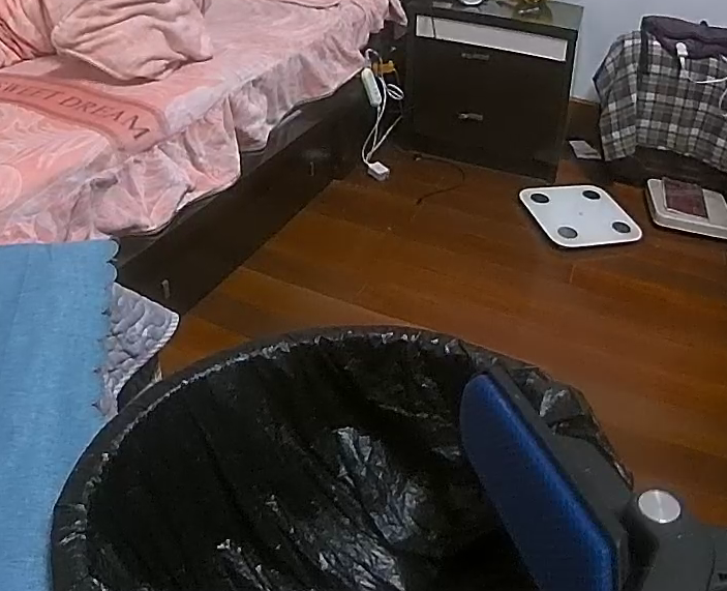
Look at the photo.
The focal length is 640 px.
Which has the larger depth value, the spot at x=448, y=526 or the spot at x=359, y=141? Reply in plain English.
the spot at x=359, y=141
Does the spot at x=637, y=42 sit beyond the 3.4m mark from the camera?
No.
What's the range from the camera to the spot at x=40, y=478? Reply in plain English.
About 0.37m.
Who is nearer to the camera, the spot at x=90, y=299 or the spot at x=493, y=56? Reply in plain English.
The spot at x=90, y=299, by the look of it.
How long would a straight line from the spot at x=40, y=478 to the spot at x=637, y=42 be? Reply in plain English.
Around 1.82m, point to point.
